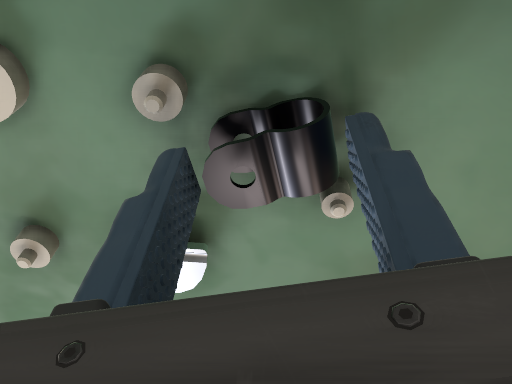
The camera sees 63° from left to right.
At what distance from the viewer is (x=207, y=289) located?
8.56 inches

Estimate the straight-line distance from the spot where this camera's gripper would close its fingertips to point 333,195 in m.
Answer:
0.033

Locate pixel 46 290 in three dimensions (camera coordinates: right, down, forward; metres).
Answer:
(-0.111, 0.052, 0.222)

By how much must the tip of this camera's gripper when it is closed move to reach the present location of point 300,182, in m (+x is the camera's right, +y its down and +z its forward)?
(0.011, 0.010, -0.005)

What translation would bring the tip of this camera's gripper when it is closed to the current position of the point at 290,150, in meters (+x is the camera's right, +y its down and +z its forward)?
(0.007, -0.001, -0.012)

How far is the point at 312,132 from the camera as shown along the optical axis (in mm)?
137

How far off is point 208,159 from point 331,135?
43mm

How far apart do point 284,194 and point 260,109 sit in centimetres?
3.3

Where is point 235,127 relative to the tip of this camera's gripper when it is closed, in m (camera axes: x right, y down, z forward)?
(-0.012, -0.012, 0.010)

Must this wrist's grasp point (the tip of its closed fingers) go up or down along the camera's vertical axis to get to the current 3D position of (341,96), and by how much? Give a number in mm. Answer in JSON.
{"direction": "up", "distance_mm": 22}

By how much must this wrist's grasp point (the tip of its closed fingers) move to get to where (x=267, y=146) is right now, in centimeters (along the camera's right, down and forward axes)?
(-0.1, -0.2, -1.1)

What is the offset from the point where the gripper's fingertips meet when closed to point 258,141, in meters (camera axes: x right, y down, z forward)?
(-0.004, -0.003, -0.013)

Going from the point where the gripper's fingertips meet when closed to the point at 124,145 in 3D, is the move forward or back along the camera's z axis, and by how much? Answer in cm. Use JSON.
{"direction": "forward", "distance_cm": 1.9}

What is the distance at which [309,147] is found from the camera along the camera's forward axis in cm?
14.0

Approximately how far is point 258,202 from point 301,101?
41 millimetres

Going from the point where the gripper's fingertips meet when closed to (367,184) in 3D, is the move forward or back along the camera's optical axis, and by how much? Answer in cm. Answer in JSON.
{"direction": "back", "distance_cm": 4.5}

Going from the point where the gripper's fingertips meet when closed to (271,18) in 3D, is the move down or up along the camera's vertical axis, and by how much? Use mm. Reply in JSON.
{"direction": "up", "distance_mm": 45}

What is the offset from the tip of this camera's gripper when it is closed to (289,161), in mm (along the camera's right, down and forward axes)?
(7, 3, -9)

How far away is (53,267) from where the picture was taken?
0.697 ft

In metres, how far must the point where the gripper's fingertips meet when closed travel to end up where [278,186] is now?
0.012
